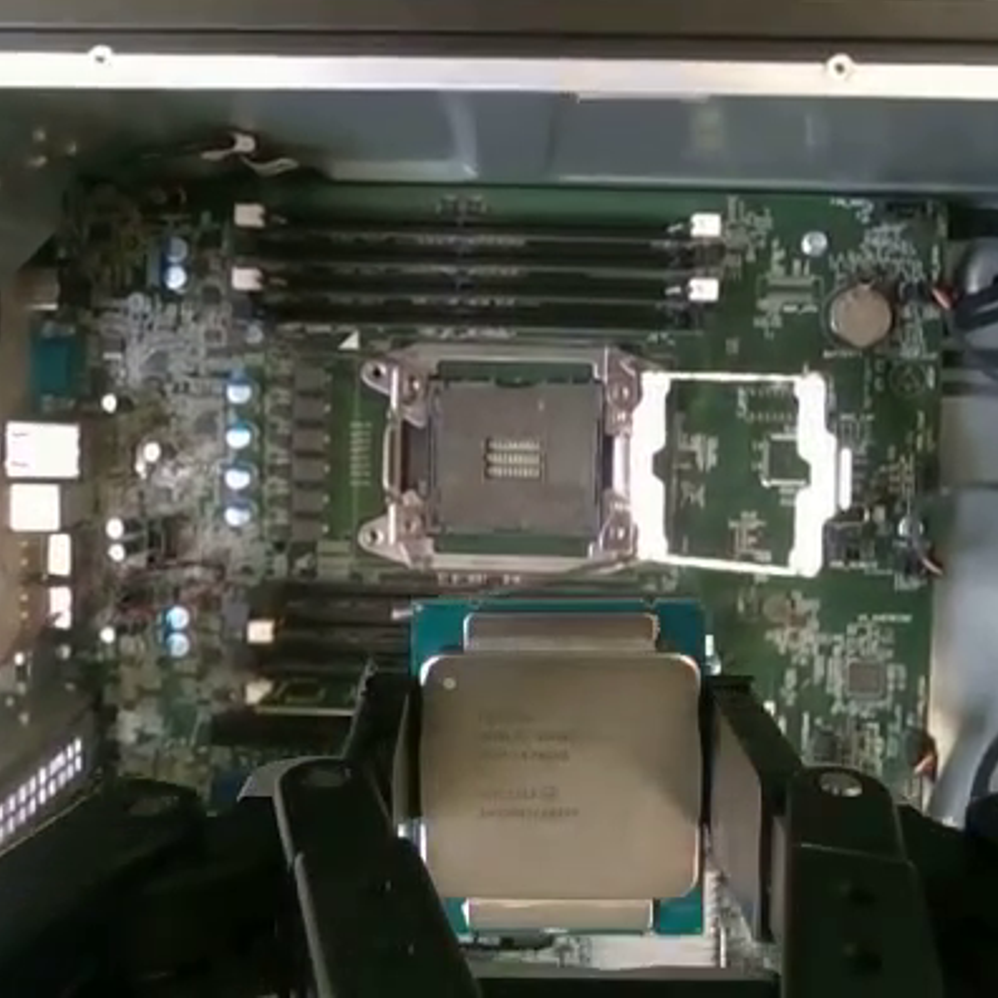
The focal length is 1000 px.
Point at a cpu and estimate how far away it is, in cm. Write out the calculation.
Position in the image: (563, 774)
Endpoints: (551, 601), (551, 931)
Span in the image = 931 - 601 = 330 px
Actual span ~ 5.0 cm
Depth = focal length * actual span / span in the image = 1000 * 5.0 / 330 = 15.2 cm
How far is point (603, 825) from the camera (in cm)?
15.3
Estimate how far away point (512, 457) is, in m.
0.337
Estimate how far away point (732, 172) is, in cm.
31.1
